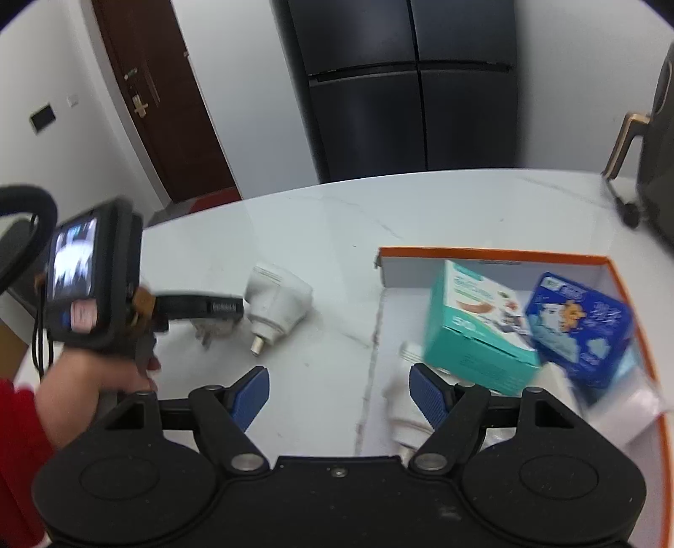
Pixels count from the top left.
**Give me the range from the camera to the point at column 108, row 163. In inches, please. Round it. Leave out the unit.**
62

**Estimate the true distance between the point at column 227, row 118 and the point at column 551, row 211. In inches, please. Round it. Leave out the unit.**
44

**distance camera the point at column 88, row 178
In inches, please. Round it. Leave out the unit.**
55

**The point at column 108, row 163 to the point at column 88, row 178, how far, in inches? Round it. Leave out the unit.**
9

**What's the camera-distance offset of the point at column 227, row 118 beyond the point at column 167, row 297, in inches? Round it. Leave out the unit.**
32

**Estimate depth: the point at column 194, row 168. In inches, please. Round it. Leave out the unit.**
79

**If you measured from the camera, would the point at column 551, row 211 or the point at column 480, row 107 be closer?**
point at column 551, row 211

